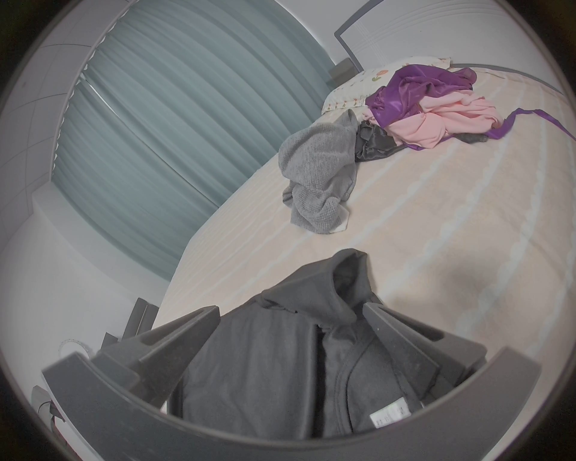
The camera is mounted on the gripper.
Which is closest to the camera between point (352, 200) and point (159, 191)?
point (352, 200)
the depth at point (309, 137)? Say it as you would aloud.
twenty-seven centimetres
Estimate how far point (370, 287) lies from point (347, 251) in the physical scene. Say it as you would aloud.
four centimetres
At what distance from the camera does point (370, 287) appear? Say it as you would aloud.
fourteen centimetres
